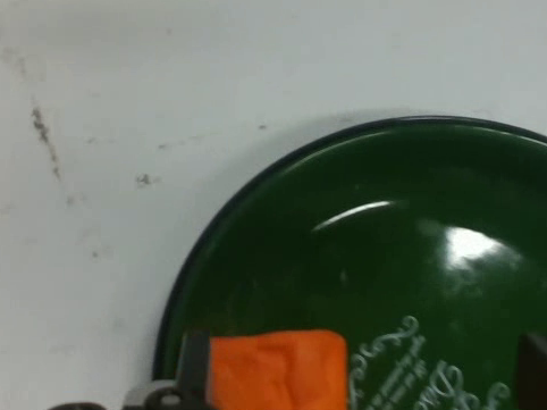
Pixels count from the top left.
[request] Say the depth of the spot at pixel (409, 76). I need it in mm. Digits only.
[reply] 331
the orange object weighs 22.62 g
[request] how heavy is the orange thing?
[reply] 22.62 g
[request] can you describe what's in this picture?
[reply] a dark green round plate with white curly decoration and lettering sits on a scuffed white surface. there's a bright orange object at the bottom of the view, over the plate, and dark gripper parts show along the lower edge. light is reflecting off the shiny plate.
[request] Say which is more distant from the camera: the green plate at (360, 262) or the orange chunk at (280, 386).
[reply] green plate
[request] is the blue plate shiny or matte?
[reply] it's shiny, but it's green, not blue
